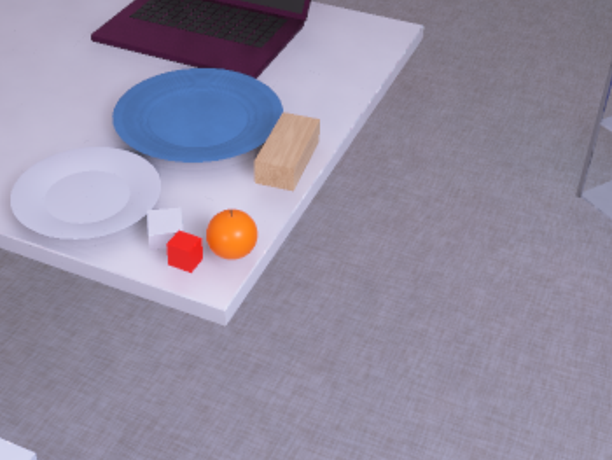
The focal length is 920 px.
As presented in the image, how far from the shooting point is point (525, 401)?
2106mm

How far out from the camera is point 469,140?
287.6 cm

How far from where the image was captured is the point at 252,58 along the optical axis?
1.534 m

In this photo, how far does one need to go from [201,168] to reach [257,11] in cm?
46.8

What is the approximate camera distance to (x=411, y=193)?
2668 millimetres

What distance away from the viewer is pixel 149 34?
1.589 m

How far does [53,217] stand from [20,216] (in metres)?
0.043

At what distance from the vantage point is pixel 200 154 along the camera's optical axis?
132.3cm

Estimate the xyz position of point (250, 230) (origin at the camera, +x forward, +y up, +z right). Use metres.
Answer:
(1.146, 0.000, -0.069)

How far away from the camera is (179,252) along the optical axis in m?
1.138

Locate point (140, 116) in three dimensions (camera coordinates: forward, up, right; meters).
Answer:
(1.401, 0.175, -0.254)

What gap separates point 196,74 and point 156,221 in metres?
0.386

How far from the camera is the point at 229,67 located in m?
1.510
